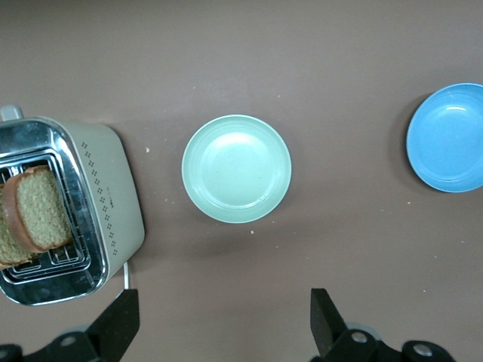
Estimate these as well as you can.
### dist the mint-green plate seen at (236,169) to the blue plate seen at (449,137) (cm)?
~40.4 cm

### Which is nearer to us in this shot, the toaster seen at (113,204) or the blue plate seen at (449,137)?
the toaster

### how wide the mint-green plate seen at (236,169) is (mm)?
~199 mm

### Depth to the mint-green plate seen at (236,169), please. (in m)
~0.552 m

